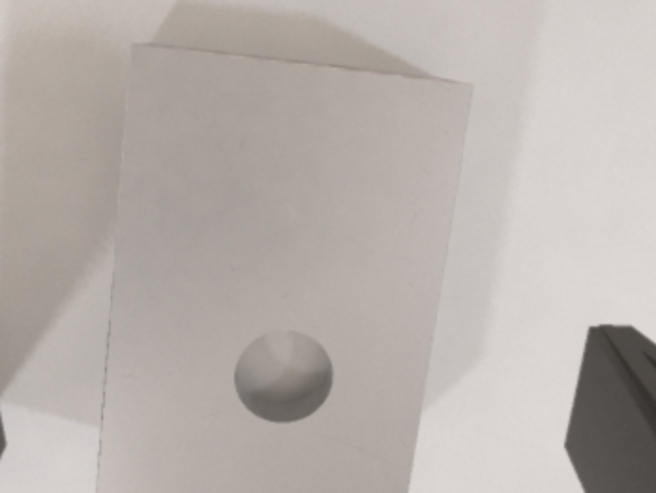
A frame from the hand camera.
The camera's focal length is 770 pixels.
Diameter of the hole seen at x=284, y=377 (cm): 3.5
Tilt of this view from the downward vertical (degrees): 17
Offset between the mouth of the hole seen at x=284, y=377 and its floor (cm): 1.4
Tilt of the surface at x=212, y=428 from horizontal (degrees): 0
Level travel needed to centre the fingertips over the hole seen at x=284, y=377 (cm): 7.7
